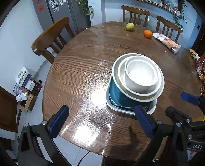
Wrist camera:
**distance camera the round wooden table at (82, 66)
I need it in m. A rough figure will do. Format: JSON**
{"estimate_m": 0.28}

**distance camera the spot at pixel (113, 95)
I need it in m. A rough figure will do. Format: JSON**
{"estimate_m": 0.19}

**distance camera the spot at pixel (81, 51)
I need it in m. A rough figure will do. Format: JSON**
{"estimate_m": 0.33}

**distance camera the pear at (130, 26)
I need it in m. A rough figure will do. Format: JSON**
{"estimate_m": 0.38}

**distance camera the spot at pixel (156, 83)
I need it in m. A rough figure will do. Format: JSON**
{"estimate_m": 0.16}

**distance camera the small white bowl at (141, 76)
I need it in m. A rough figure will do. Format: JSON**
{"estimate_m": 0.18}

